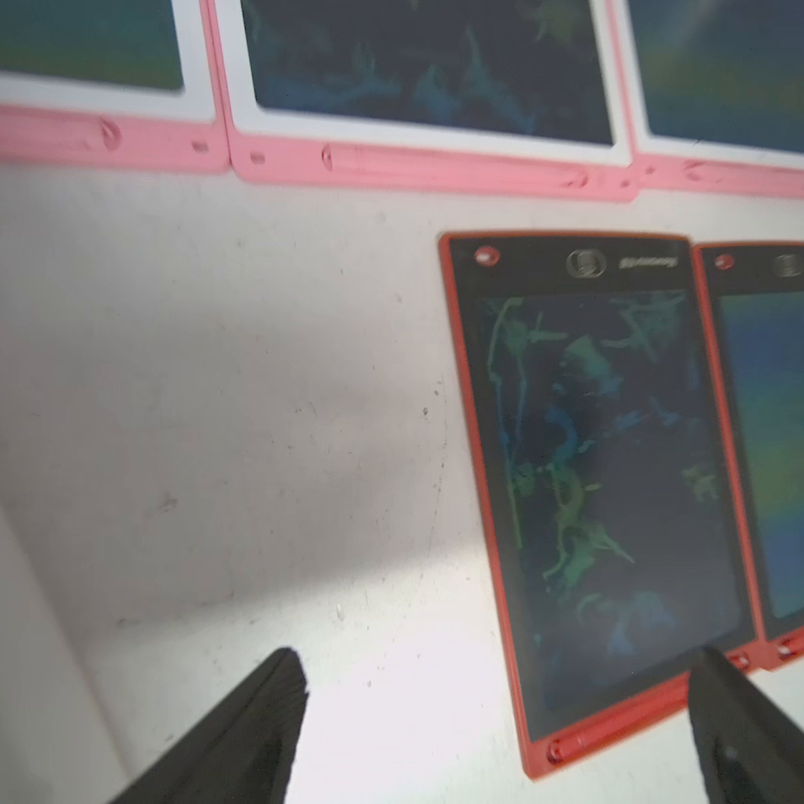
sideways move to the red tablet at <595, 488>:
6.7cm right.
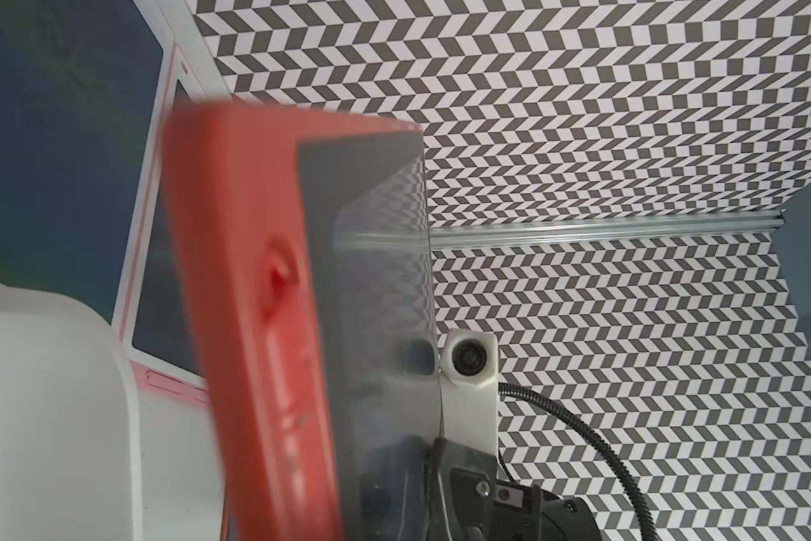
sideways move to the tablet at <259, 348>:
1.3cm left.
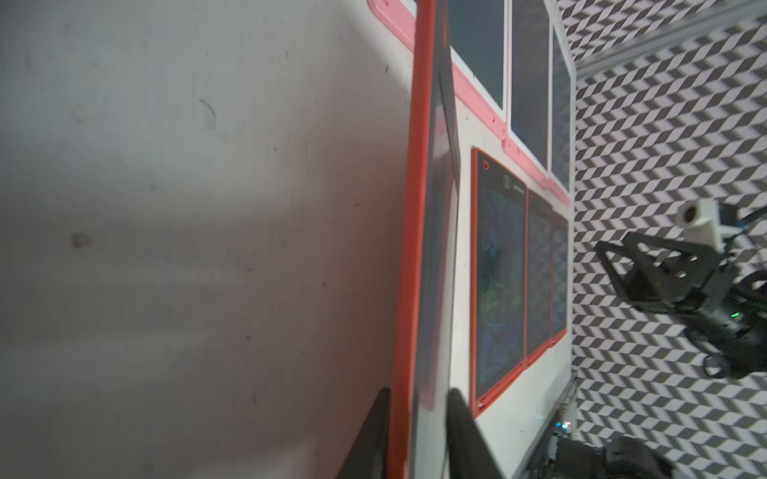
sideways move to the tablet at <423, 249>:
0.8cm right.
